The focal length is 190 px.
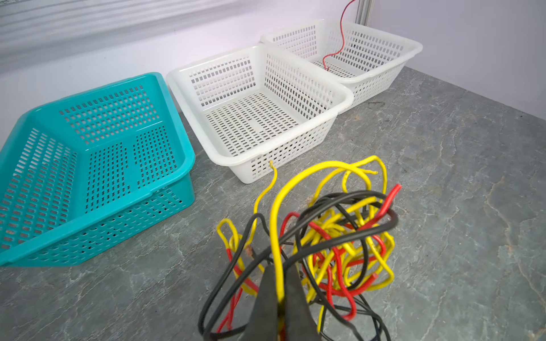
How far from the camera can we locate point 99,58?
16.35 inches

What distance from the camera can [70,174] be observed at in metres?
0.38

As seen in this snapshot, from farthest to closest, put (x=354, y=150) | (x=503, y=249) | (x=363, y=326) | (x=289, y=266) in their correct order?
(x=354, y=150)
(x=503, y=249)
(x=363, y=326)
(x=289, y=266)

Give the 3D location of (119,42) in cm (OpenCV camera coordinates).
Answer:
(-34.3, -25.5, 41.7)

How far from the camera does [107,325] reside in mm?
242

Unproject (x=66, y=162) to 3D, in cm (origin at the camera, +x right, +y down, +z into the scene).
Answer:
(-43.1, -1.1, 39.3)

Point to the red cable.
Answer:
[341, 29]

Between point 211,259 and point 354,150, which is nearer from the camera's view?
point 211,259

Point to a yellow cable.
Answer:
(276, 212)

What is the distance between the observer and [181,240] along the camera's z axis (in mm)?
302

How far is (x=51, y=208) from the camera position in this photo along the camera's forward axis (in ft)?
1.03

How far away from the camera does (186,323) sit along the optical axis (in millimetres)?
237

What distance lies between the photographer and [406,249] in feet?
0.89

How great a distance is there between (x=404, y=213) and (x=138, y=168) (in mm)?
505

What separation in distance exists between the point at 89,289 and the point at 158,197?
0.508 ft

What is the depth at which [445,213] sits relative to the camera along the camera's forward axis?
0.30m

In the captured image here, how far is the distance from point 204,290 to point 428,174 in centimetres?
40.8

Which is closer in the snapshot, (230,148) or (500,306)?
(500,306)

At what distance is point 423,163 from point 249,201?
1.084 feet
